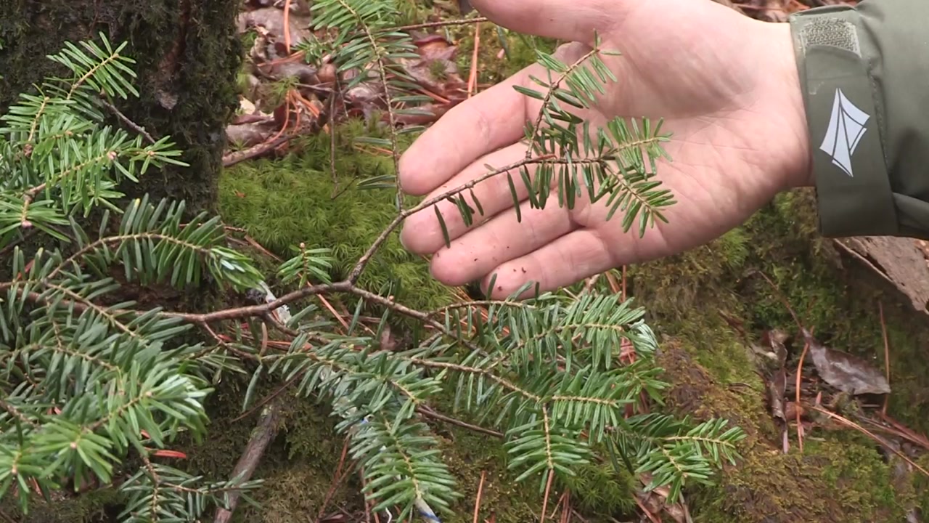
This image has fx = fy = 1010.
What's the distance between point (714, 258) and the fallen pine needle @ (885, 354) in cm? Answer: 10.9
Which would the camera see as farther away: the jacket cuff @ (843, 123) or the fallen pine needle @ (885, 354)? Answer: fallen pine needle
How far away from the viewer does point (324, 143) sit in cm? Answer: 54.0
